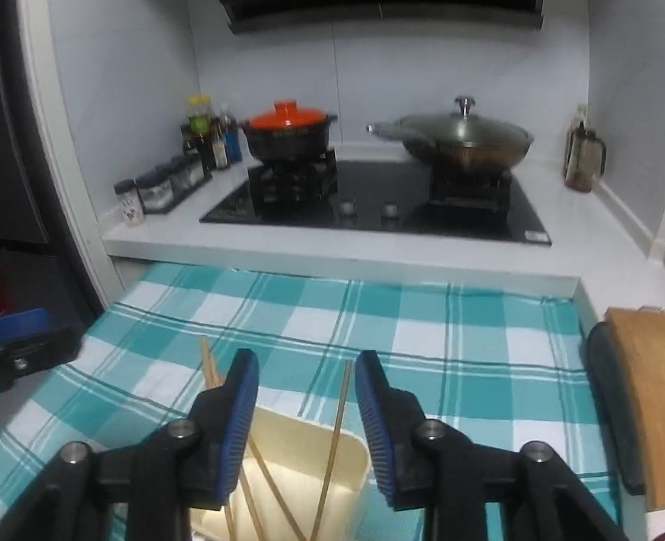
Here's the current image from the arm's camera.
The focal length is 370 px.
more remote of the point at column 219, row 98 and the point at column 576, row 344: The point at column 219, row 98.
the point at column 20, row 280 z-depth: 94 centimeters.
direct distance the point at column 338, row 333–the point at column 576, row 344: 39 centimeters.
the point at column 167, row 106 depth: 92 centimeters.
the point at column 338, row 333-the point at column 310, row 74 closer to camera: The point at column 338, row 333.
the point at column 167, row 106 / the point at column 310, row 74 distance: 44 centimeters.
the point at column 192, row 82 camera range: 102 centimeters.
